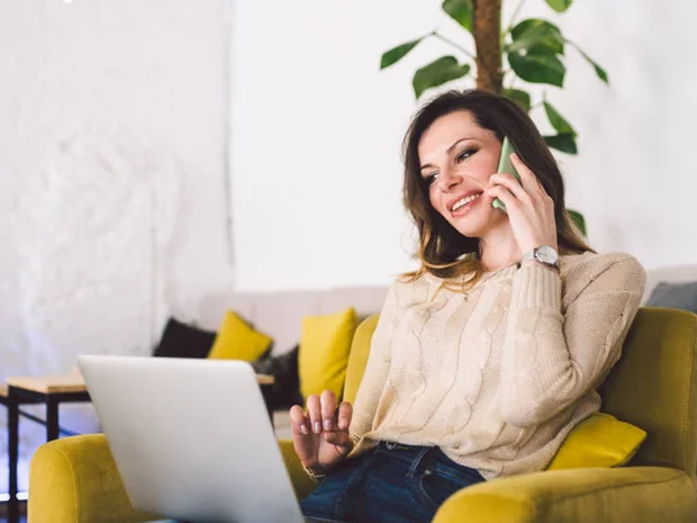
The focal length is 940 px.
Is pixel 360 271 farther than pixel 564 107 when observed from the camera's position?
Yes

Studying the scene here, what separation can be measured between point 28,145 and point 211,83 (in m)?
1.04

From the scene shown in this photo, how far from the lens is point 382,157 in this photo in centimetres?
395

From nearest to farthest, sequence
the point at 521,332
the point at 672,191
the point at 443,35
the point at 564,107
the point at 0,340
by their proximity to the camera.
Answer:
the point at 521,332 < the point at 672,191 < the point at 564,107 < the point at 443,35 < the point at 0,340

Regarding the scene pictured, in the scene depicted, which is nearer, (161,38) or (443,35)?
(443,35)

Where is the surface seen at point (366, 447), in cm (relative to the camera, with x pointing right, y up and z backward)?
(3, -32, -160)

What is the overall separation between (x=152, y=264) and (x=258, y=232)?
0.57m

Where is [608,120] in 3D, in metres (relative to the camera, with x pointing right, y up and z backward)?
(0.78, 0.42, -2.83)

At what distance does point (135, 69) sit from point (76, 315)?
1292mm

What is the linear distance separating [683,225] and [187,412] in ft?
5.81

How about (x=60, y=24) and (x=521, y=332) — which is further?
(x=60, y=24)

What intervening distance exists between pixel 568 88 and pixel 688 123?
1.86 feet

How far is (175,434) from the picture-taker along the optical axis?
3.97 ft

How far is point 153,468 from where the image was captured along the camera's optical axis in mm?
1302

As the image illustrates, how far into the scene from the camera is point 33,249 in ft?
15.0

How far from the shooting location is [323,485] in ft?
5.17

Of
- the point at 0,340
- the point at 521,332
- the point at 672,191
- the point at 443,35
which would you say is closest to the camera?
the point at 521,332

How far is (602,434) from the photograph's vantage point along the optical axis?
1.36 metres

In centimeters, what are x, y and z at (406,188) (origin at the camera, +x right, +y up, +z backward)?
(11, 14, -183)

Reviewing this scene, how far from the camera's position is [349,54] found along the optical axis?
423cm

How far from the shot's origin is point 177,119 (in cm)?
499

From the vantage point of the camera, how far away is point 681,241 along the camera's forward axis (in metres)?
2.54

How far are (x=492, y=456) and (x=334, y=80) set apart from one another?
10.2 feet
